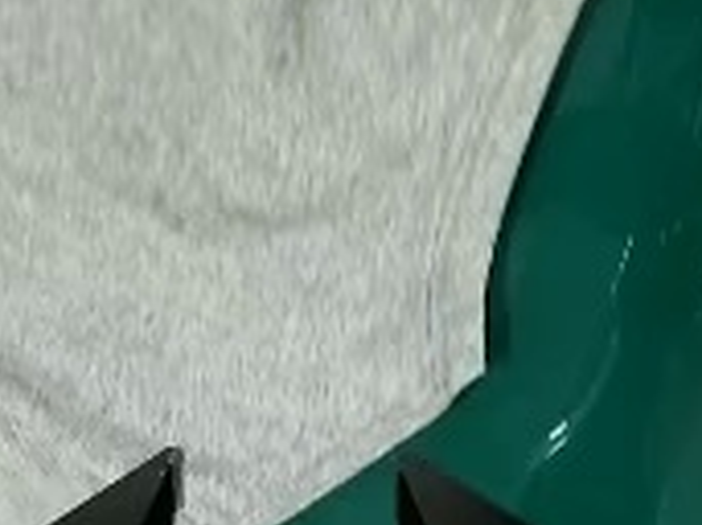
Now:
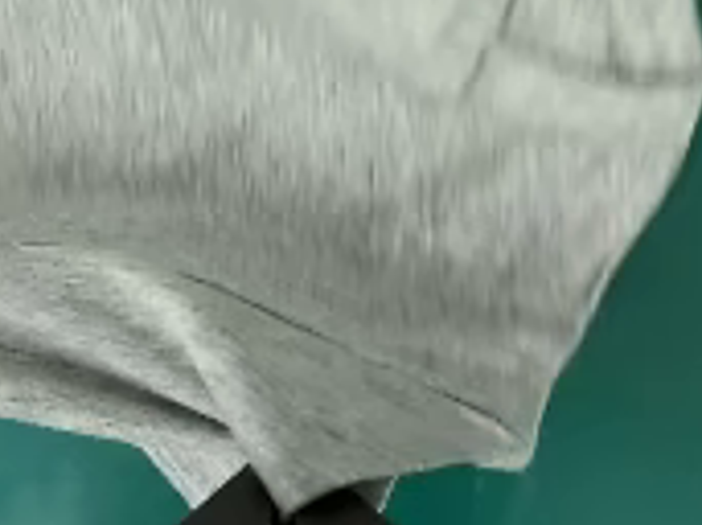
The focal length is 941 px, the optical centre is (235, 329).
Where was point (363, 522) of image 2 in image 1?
on the gripper
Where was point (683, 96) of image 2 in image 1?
out of view
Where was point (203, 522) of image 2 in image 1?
on the gripper
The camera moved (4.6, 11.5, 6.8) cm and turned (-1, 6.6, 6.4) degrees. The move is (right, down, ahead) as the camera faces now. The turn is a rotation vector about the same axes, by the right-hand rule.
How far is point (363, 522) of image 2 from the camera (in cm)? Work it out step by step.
In image 1: it moves with the camera, so can't triangulate
Depth by eye: about 12.9 cm
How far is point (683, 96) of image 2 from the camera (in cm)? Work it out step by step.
In image 1: out of view, so can't triangulate
Depth by eye: about 22.0 cm
